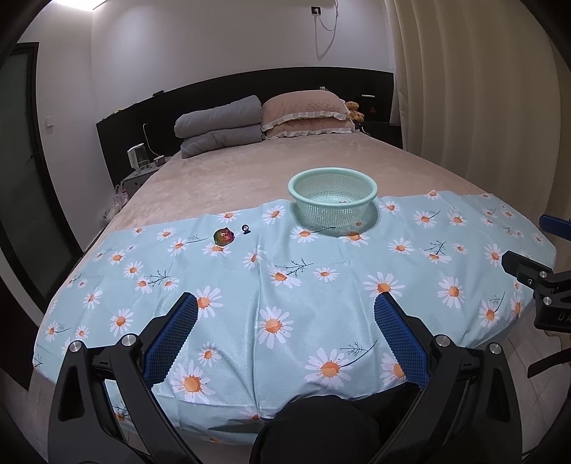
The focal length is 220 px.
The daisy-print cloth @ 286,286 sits 34.6 cm from the camera.
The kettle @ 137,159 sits 147.5 cm from the camera.
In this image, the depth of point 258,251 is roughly 40.8 cm.
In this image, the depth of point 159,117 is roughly 155.8 cm.
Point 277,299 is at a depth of 32.2 cm.
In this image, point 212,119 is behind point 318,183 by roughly 72.7 cm.
